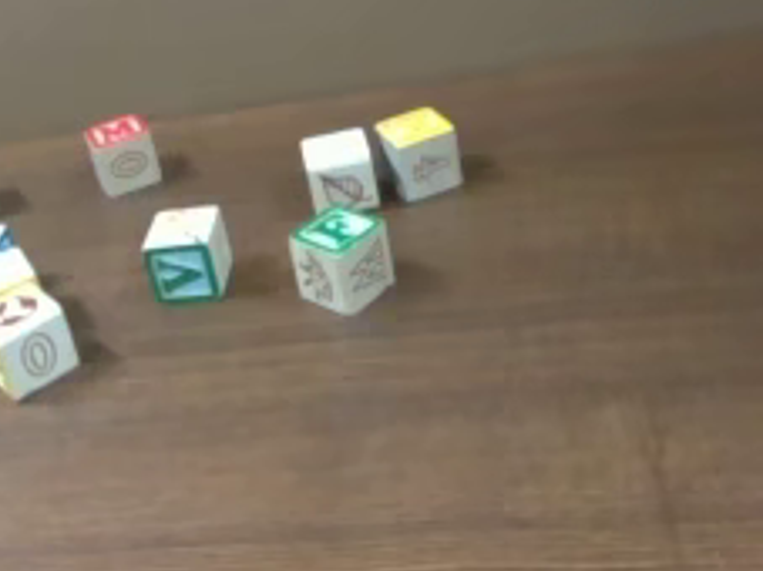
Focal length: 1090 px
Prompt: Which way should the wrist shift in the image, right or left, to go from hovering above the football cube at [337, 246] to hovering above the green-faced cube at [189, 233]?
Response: left

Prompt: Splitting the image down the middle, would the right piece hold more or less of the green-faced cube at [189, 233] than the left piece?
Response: less

